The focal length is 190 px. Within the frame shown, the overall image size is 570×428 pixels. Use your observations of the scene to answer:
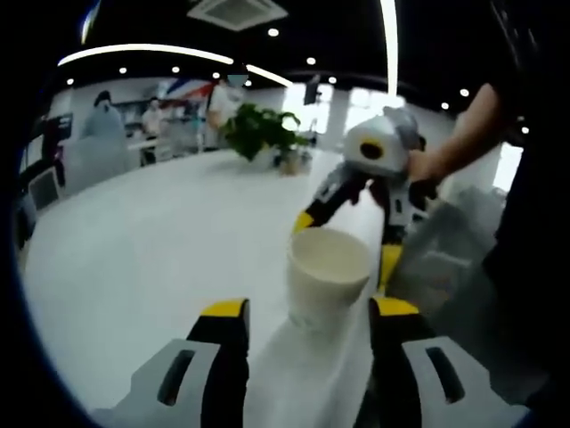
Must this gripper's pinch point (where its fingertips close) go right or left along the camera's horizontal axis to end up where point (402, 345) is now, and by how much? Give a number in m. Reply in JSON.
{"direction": "right", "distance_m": 0.043}

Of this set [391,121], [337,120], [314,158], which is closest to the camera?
[391,121]

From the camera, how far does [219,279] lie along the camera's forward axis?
245mm

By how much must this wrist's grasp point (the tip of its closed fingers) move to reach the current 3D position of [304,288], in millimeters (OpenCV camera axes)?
(2, 3, 17)

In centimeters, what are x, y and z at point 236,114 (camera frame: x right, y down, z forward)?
(-28.9, -44.5, 68.2)

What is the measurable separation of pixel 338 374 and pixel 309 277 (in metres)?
0.125

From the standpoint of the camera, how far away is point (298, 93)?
4.500 metres

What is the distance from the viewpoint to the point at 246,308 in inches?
3.79

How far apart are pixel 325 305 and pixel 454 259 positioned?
21.4 centimetres

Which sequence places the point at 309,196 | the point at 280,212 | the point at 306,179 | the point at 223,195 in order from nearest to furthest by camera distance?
the point at 280,212 < the point at 223,195 < the point at 309,196 < the point at 306,179

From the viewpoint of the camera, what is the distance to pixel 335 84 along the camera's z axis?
13.903 ft

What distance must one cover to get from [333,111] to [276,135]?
468.4 cm

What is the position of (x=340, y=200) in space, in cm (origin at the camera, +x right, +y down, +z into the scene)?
(4.4, -2.3, 22.8)

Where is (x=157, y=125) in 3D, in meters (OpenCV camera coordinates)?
(-3.499, -2.232, 3.065)

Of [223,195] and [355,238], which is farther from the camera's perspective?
[223,195]

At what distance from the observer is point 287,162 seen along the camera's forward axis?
79.6cm

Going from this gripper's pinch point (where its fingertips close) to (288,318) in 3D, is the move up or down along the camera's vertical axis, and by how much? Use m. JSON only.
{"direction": "down", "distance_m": 0.071}

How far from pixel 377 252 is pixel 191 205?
1.513 ft

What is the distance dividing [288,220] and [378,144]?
0.967 ft

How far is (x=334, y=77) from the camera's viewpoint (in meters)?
3.920

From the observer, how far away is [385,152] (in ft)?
0.585

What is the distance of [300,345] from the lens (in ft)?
0.582

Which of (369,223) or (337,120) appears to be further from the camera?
(337,120)

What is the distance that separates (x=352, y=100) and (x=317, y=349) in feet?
17.794

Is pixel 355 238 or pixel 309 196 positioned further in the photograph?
pixel 309 196

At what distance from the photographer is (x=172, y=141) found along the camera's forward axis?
1886 mm

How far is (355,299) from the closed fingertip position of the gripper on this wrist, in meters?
0.059
